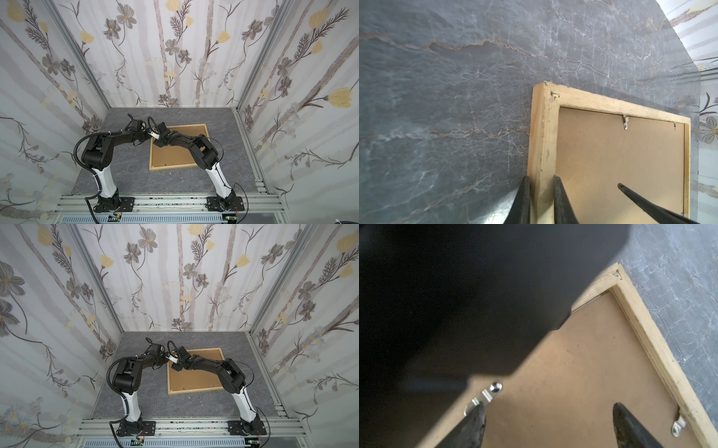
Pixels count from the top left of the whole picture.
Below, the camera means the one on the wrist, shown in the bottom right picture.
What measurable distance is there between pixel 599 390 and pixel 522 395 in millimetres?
58

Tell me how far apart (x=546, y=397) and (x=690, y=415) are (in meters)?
0.121

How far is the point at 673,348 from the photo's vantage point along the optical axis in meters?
0.157

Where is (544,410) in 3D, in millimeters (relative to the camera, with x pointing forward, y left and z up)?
(119, -5, -47)

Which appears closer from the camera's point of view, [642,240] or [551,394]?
[551,394]

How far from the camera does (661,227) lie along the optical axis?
0.573ft

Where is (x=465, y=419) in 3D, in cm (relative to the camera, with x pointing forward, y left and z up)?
(8.8, 3.5, -3.8)

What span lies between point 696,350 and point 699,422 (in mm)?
68

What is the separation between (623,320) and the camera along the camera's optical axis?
0.451ft

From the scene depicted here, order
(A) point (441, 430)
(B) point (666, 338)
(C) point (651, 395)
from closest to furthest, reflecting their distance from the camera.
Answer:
(A) point (441, 430)
(C) point (651, 395)
(B) point (666, 338)

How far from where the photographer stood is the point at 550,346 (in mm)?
124

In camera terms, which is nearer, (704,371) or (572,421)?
(572,421)

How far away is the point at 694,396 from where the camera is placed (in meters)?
0.134

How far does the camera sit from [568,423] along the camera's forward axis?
4.76 inches

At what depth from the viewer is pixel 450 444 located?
0.248ft

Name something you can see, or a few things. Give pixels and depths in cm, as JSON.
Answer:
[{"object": "clip", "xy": [490, 392], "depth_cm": 11.4}]

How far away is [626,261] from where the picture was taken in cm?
15.7

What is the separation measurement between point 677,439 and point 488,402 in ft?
0.503
